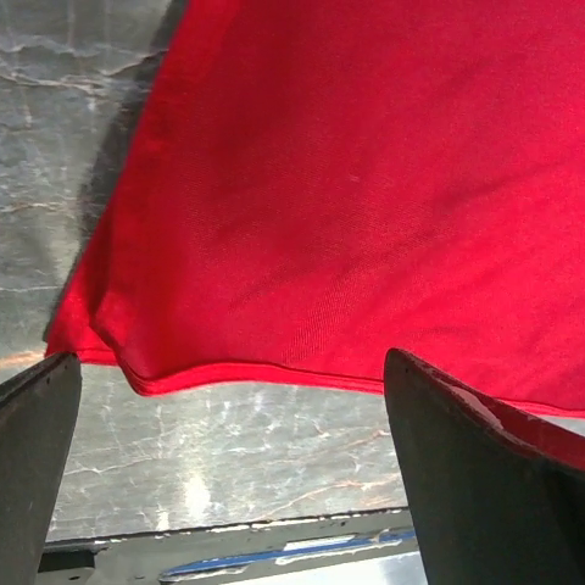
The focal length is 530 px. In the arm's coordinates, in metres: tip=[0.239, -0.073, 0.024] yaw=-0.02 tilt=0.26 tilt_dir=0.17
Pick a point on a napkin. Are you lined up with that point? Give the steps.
Napkin: pixel (443, 182)
Going straight down, the gripper lands at: (215, 316)
Gap right in the image ≈ 0.064 m
Gap up in the image ≈ 0.038 m
Image right, in the arm's axes = (cos(yaw), sin(yaw)) = (cos(-0.02), sin(-0.02)) = (1.000, -0.020)
Image up, in the arm's axes = (-sin(yaw), cos(yaw)) = (0.020, 1.000)
Move = gap right × image right + gap up × image up = 0.064 × (1.000, -0.020) + 0.038 × (0.020, 1.000) = (0.065, 0.037) m
New position = tip + move = (0.239, -0.073) + (0.065, 0.037) = (0.304, -0.036) m
Length of the move = √(0.065² + 0.037²) = 0.075 m
Lined up (within 0.02 m)? 0.075 ≥ 0.02, so no
